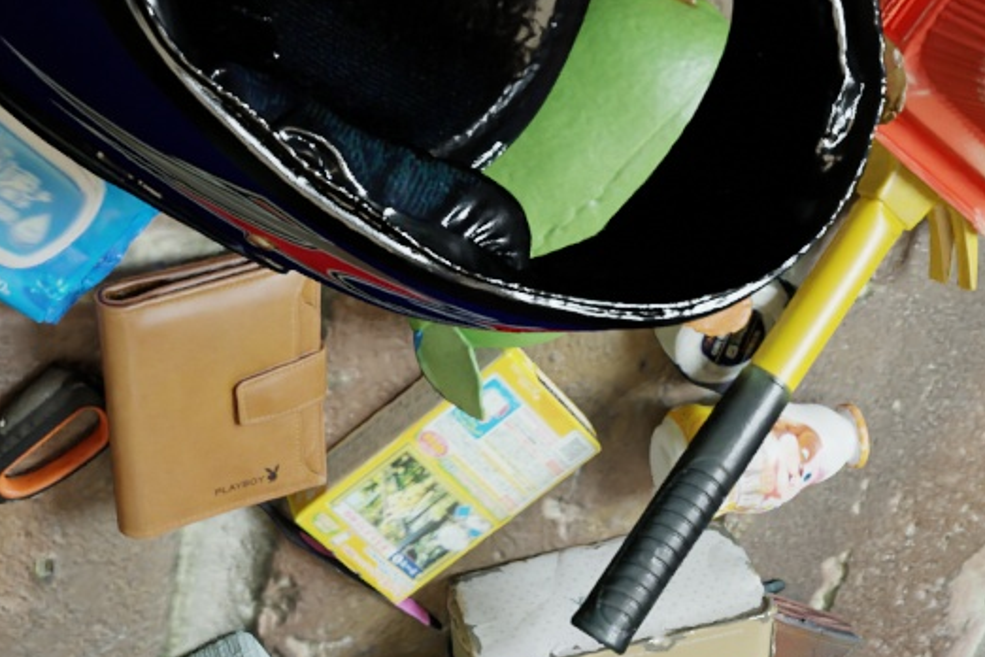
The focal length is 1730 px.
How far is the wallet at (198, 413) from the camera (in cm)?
80.2
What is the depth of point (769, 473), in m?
0.874
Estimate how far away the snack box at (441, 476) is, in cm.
87.9
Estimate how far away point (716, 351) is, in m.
0.851
